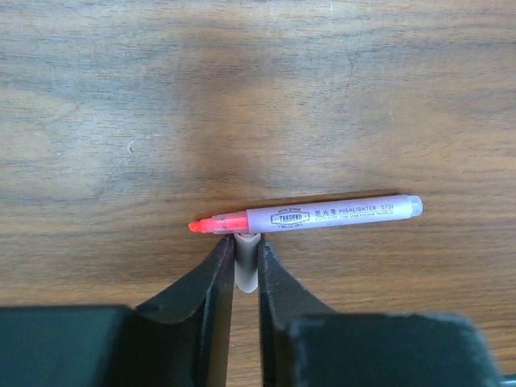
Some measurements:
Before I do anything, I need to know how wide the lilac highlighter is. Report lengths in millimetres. 11 millimeters
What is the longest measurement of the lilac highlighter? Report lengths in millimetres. 107 millimeters
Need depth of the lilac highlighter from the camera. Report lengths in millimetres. 140 millimeters
